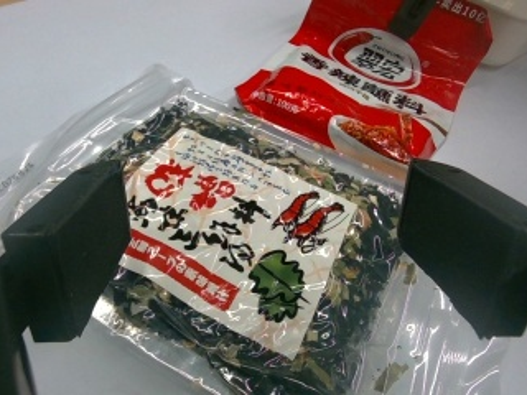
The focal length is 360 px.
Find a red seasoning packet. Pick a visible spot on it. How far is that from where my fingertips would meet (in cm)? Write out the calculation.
Where the fingertips would meet: at (257, 182), depth ≈ 10.8 cm
Red seasoning packet: at (356, 86), depth ≈ 29.3 cm
Forward = object depth - fingertip depth = 29.3 - 10.8 = 18.5 cm
Right of the fingertips ≈ 8.9 cm
Down from the fingertips ≈ -8.7 cm
Total distance = √(forward² + right² + down²) = √(18.5² + 8.9² + (-8.7)²) = 22.3 cm
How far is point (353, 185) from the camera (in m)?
0.22
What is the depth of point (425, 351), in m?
0.16
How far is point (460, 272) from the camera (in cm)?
8.3
